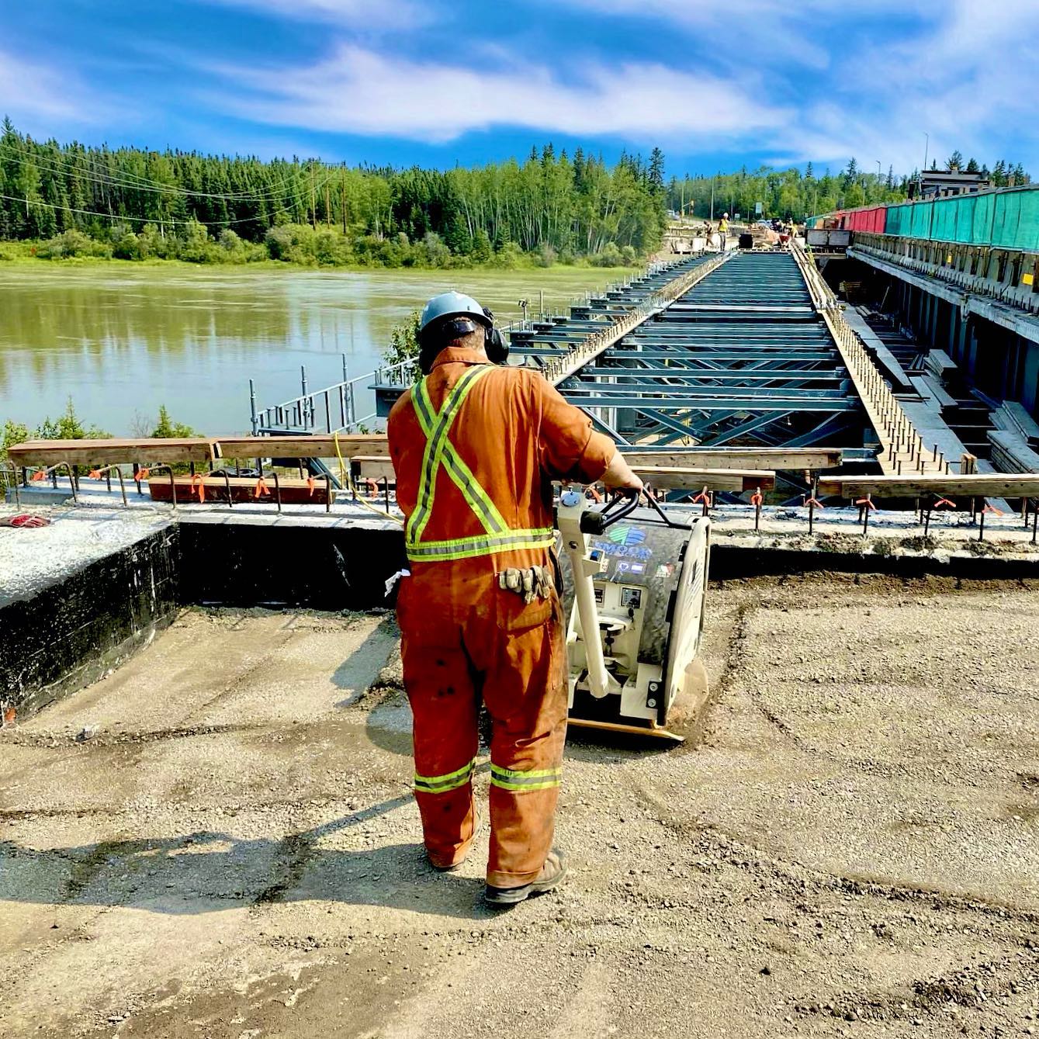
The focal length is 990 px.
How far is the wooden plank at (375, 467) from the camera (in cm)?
662.5
